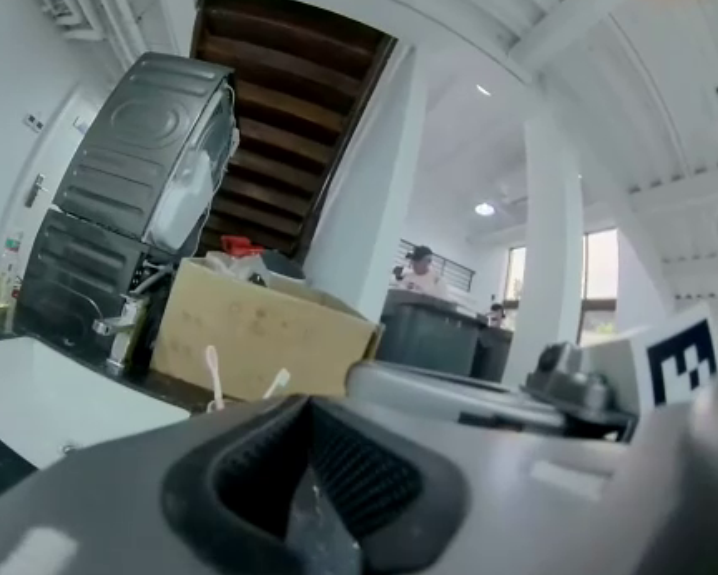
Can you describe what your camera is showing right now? I see a tilted view of a white-walled room with a sink, a cardboard box, stacked dark grey machines, a wooden staircase and a person in the background.
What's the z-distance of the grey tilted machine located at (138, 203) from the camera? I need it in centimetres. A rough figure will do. 65 cm.
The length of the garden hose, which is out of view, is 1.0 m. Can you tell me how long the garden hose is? The garden hose is 1.0 m long.
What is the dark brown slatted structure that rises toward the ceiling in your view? It is a wooden staircase, seen from below.
